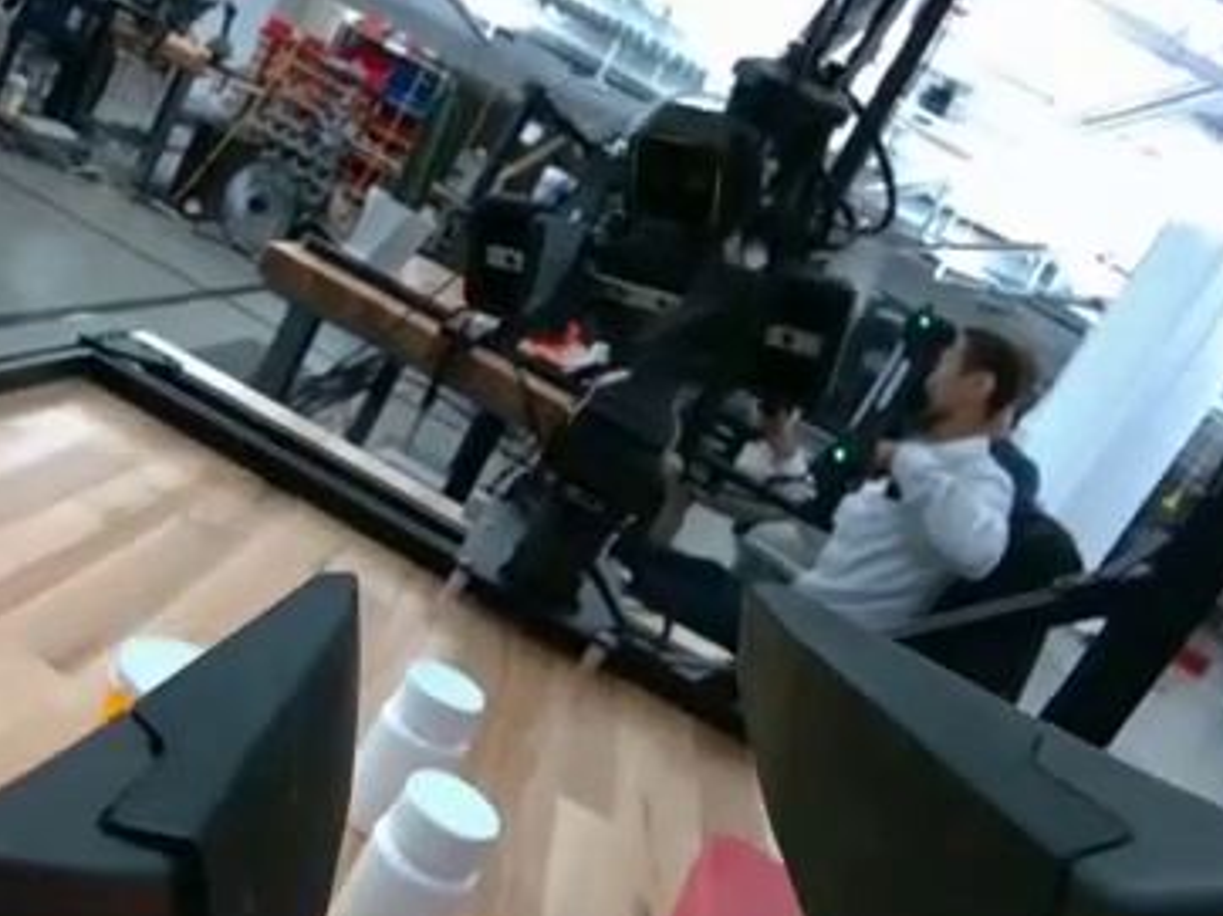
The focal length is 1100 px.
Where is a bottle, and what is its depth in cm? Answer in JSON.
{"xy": [417, 866], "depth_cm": 36.5}
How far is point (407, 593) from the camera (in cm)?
72.3
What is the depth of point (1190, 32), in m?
4.405
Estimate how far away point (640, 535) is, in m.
0.758
